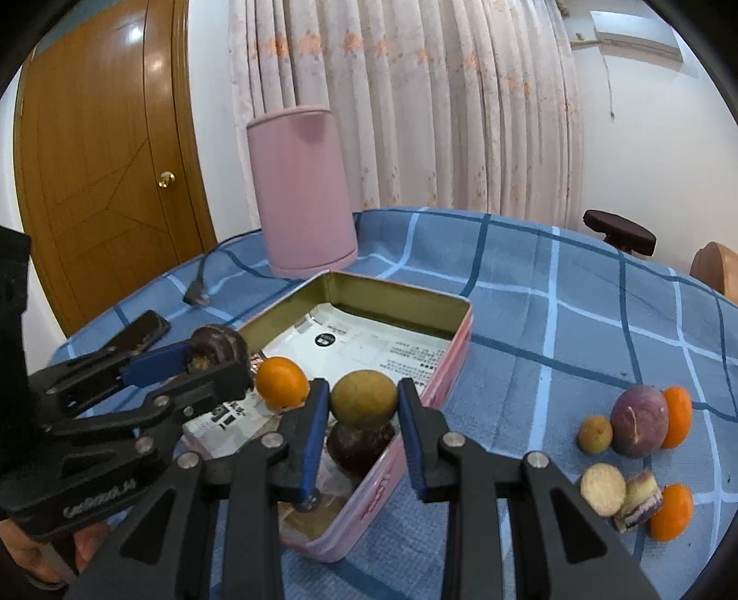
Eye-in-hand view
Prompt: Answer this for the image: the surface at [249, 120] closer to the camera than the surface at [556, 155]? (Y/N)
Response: Y

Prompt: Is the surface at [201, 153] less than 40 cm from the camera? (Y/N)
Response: N

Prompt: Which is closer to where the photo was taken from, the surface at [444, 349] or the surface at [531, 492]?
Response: the surface at [531, 492]

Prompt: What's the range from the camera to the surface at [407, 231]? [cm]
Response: ~39.7 cm

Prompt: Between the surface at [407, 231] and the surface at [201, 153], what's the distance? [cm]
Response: ~86.9 cm

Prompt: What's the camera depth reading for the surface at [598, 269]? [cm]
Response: ~25.9 cm

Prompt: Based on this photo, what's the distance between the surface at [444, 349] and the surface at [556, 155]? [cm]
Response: ~210.7 cm

